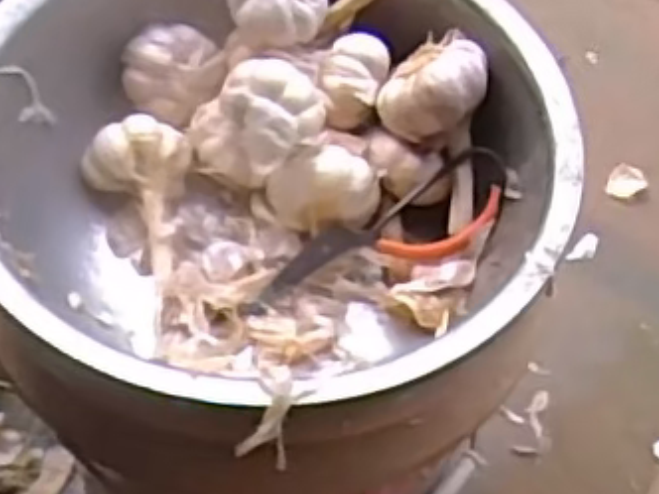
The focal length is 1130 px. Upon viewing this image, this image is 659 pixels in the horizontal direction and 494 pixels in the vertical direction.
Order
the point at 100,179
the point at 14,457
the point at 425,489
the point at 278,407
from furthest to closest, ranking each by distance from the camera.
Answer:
the point at 14,457 > the point at 425,489 > the point at 100,179 > the point at 278,407

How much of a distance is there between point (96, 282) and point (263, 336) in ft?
0.314

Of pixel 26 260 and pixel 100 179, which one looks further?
pixel 100 179

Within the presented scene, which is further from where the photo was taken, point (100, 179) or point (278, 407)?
point (100, 179)

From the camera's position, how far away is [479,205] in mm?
628

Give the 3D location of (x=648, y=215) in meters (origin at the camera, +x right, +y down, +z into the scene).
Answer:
(0.288, -0.029, 1.010)

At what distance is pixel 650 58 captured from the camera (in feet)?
3.660

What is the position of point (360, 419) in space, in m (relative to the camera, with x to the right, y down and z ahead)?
(0.014, 0.077, 0.505)

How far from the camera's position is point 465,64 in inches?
23.59

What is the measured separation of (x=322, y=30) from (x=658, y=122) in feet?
1.761

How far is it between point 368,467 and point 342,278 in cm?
10.6

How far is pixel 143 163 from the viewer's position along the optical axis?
63.0cm

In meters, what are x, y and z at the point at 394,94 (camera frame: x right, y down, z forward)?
(0.035, -0.083, 0.610)

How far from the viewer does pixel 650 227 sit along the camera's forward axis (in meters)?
1.001

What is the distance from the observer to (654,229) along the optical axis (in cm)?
100.0

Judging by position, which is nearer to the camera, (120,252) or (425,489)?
(120,252)

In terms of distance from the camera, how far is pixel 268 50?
637 millimetres

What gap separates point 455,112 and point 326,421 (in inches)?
7.76

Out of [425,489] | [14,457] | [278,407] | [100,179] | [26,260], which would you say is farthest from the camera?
[14,457]

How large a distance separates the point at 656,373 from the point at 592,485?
106 mm

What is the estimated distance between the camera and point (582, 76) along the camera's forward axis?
1.109 meters

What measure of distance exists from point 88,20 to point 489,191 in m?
0.242

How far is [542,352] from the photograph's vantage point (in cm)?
93.2
